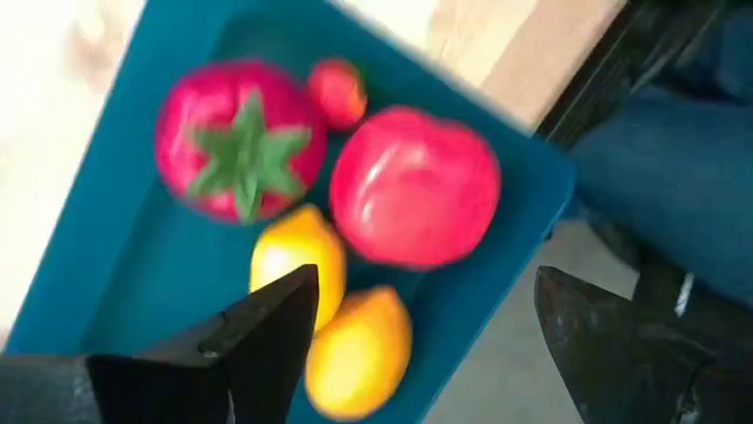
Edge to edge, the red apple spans 80 mm.
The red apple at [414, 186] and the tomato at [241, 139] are 75 mm apart.
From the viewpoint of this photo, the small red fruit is 176 mm away.
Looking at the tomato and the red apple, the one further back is the red apple.
